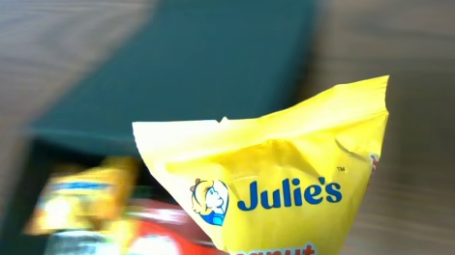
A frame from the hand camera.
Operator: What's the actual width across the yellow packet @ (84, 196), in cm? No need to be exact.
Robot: 4cm
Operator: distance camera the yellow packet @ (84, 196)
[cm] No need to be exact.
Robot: 23cm
